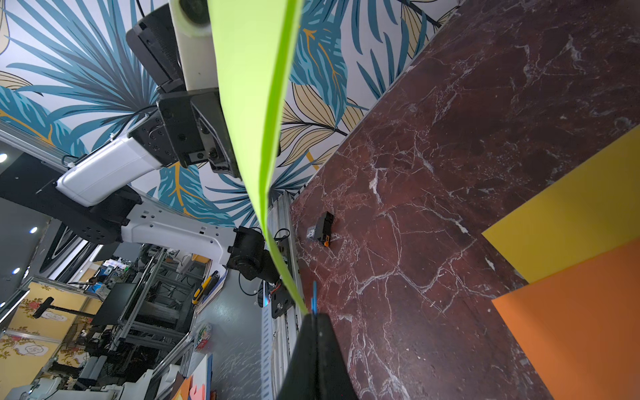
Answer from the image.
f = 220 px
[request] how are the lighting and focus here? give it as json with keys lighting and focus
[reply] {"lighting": "indoor, somewhat dim on the marbled surface", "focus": "mostly sharp, with the nearest yellow-green sheet a bit blurry"}
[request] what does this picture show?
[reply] a tilted close-up view of a robot workspace, with colored sheets on a dark marbled surface and a white and black robot arm beside it.
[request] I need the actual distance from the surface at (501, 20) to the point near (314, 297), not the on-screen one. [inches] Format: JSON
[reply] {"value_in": 23.4}
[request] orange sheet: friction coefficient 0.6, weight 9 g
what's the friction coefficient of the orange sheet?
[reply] the orange sheet's friction coefficient is 0.6.
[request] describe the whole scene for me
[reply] a dark reddish marble-patterned surface fills much of the view, with a yellow sheet and an orange sheet lying on the right. a bright yellow-green sheet hangs down near the dark gripper tip at the bottom, and a white and black robot arm is on the left. behind it there's a wall with blue and tan leaf patterns and a cluttered room.
